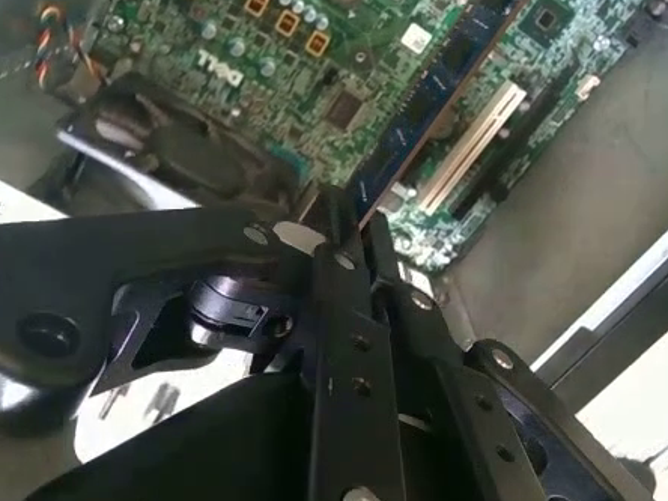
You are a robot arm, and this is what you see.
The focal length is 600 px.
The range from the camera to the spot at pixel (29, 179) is 20.1 centimetres.
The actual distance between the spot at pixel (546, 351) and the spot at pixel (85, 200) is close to 18.1 centimetres.
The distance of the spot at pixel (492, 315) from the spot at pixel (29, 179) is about 23.2 centimetres.
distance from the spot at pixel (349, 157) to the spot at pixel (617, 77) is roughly 15.2 centimetres
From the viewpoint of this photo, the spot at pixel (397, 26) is 31.5 centimetres away.
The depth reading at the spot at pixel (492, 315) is 32.2 centimetres.
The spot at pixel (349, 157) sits 35.0 centimetres from the camera.
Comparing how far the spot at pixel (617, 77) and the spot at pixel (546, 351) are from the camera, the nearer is the spot at pixel (546, 351).
